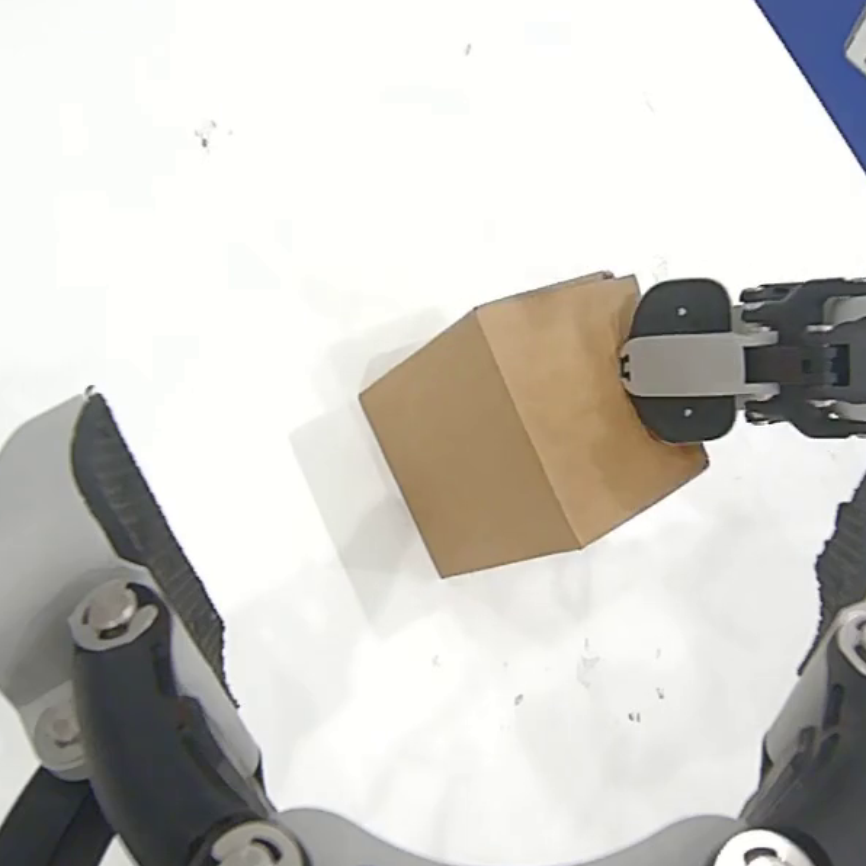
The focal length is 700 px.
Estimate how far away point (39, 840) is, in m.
0.07
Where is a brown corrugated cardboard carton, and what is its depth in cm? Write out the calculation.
Location: (507, 429)
Edge pixels: (484, 306), (580, 546)
Size in the image = sqrt((580 - 484)^2 + (546 - 306)^2) = 258 px
Actual size: about 8.0 cm
Depth = focal length * actual size / size in the image = 700 * 8.0 / 258 = 21.7 cm
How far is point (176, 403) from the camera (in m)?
0.23
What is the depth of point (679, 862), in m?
0.06
